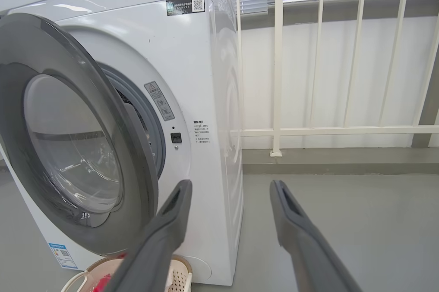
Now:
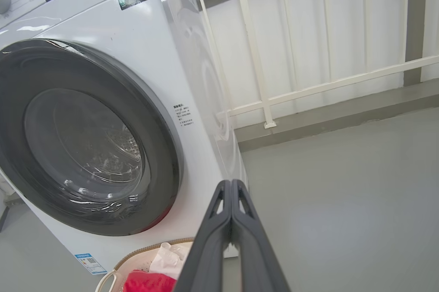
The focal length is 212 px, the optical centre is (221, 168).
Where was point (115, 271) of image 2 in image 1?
[87, 272]
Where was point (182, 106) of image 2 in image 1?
[202, 123]
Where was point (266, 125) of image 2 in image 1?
[271, 153]
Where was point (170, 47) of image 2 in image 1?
[206, 63]
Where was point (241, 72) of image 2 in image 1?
[259, 96]
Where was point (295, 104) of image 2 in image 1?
[305, 139]
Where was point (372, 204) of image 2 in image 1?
[363, 260]
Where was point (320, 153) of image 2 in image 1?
[320, 194]
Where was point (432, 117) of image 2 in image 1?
[434, 184]
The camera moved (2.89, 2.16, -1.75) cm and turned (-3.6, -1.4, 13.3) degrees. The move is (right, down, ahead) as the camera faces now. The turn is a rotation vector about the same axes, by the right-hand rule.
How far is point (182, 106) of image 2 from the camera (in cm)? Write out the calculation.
In image 1: (202, 123)
Lens distortion: small
With the camera's turn undone = (202, 123) rotated by (3.6, 1.4, -13.3) degrees = (195, 114)
Shift in x = 195 − 182 = 13 px
Pixels from centre = 195 − 221 = -26 px
Depth = (focal length × move right − pixels from centre × move ahead) / shift = (212 × 2.89 − (-26) × (-1.75)) / 13 = (612.68 − 45.5) / 13 = 567.18 / 13 = 43.6 cm
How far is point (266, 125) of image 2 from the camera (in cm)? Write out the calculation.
In image 1: (271, 153)
Lens distortion: small
With the camera's turn undone = (271, 153) rotated by (3.6, 1.4, -13.3) degrees = (270, 128)
Shift in x = 270 − 266 = 4 px, too small to triangulate
Depth ≈ 135.7 cm
